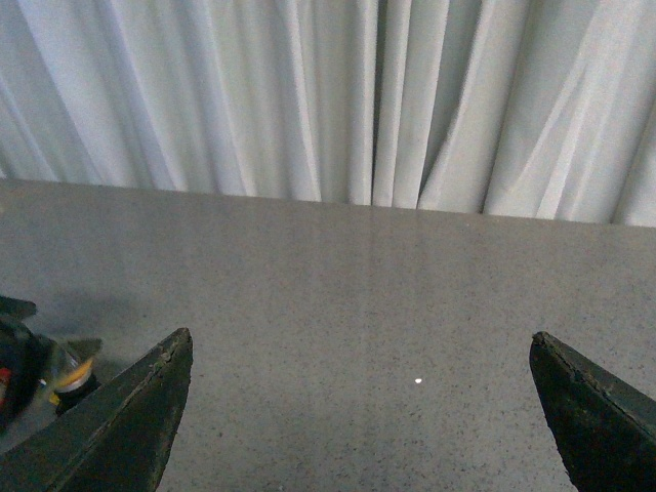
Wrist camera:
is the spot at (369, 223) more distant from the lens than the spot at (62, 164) no
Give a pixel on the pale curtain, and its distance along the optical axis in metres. (358, 104), 0.593 m
